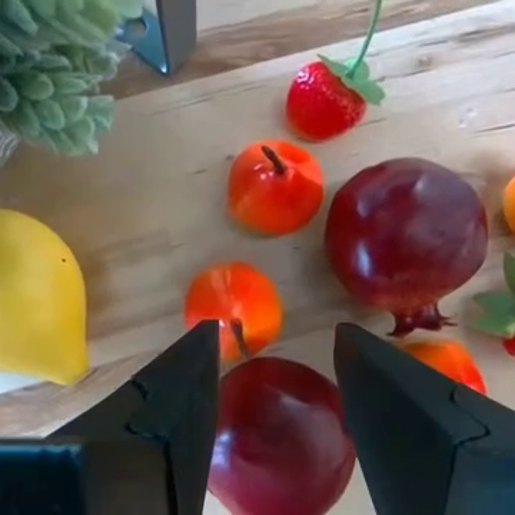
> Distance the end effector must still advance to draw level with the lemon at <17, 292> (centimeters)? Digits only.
2.4
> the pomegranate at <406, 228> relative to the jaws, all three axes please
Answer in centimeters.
right 3.9, up 1.9, forward 3.1
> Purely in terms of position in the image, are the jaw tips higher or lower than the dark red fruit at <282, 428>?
higher
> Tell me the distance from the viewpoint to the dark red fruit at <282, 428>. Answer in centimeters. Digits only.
12.9
